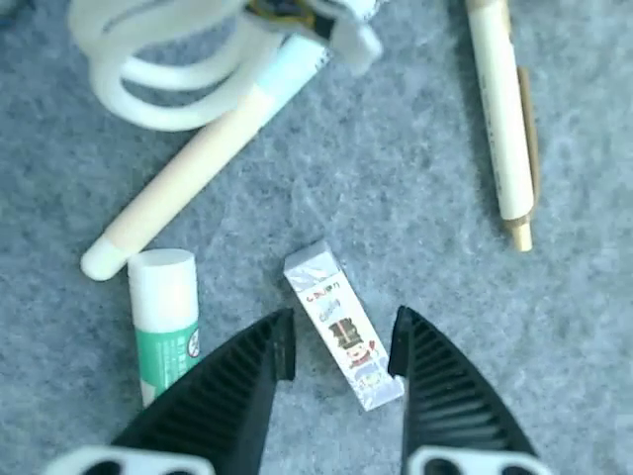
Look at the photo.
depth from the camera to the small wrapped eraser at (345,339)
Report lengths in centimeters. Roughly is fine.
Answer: 15 centimeters.
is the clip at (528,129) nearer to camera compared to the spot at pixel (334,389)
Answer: Yes.
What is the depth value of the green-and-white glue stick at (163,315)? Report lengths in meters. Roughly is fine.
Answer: 0.14 meters.
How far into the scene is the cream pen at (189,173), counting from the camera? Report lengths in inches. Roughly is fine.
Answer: 5 inches.
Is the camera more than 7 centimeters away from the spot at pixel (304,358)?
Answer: Yes.
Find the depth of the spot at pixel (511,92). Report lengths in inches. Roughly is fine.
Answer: 5 inches.
